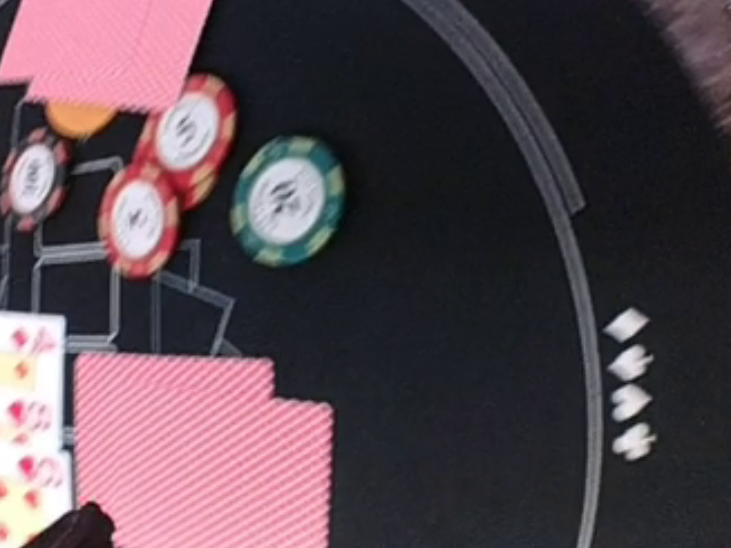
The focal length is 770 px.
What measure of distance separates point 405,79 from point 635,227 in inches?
3.40

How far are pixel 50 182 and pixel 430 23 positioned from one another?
0.164 metres

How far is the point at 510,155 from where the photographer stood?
8.71 inches

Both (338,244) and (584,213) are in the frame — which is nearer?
(584,213)

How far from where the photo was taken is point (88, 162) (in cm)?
29.1

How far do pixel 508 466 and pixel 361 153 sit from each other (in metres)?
0.107

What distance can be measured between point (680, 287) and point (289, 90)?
0.142m

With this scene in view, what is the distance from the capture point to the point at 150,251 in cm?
26.5

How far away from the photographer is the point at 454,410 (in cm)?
22.1

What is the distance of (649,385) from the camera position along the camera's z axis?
0.199 metres

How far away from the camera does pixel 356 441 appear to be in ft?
0.763

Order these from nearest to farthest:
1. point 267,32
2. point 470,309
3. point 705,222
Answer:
point 705,222 → point 470,309 → point 267,32

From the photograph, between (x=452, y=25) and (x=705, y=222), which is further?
(x=452, y=25)

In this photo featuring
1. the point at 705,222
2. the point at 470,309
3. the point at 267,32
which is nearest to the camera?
the point at 705,222

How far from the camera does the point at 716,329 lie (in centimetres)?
19.3

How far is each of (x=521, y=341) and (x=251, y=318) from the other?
9.0 cm

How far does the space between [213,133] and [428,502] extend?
14.1 centimetres

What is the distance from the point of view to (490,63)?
0.226 m

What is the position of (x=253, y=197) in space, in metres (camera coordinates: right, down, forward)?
(-0.037, -0.024, 0.249)

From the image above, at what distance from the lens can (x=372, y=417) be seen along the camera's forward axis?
0.759ft

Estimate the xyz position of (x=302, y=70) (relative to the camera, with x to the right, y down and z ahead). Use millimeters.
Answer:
(-22, -69, 253)

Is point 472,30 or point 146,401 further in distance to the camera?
point 146,401

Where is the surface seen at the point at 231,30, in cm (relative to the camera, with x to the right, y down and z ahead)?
(-5.0, -8.8, 26.8)
